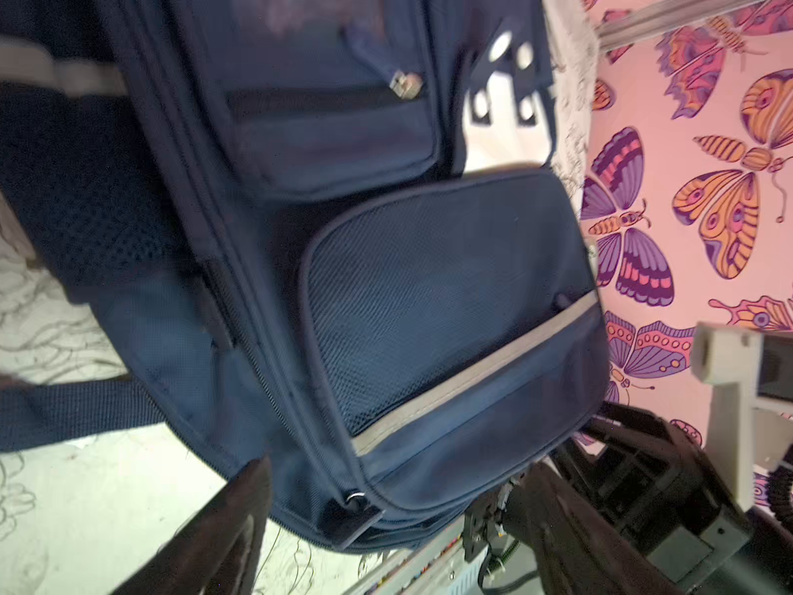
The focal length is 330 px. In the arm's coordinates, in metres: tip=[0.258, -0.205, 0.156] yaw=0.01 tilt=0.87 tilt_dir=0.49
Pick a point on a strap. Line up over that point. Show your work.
Strap: at (4, 420)
Spot straight below the gripper: (276, 409)
Error right in the image: about -0.078 m
Error up in the image: about -0.002 m
Image right, in the arm's axes = (cos(yaw), sin(yaw)) = (cos(0.01), sin(0.01)) = (1.000, 0.010)
Image up, in the arm's axes = (-sin(yaw), cos(yaw)) = (-0.010, 1.000)
Move = error right * image right + error up * image up = -0.078 * (1.000, 0.010) + (-0.002) * (-0.010, 1.000) = (-0.078, -0.003) m
New position = tip + move = (0.258, -0.205) + (-0.078, -0.003) = (0.180, -0.208) m
Length of the move = sqrt((-0.078)^2 + (-0.003)^2) = 0.078 m
Lined up to begin with (within 0.02 m)? 0.078 >= 0.02, so no
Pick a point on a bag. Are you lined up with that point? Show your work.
Bag: at (344, 304)
Spot straight below the gripper: (276, 409)
Error right in the image: about 0.028 m
Error up in the image: about 0.039 m
Image right, in the arm's axes = (cos(yaw), sin(yaw)) = (cos(0.01), sin(0.01)) = (1.000, 0.010)
Image up, in the arm's axes = (-sin(yaw), cos(yaw)) = (-0.010, 1.000)
Move = error right * image right + error up * image up = 0.028 * (1.000, 0.010) + 0.039 * (-0.010, 1.000) = (0.028, 0.039) m
New position = tip + move = (0.258, -0.205) + (0.028, 0.039) = (0.286, -0.166) m
Length of the move = sqrt(0.028^2 + 0.039^2) = 0.048 m
Lined up (within 0.02 m)? 0.048 >= 0.02, so no
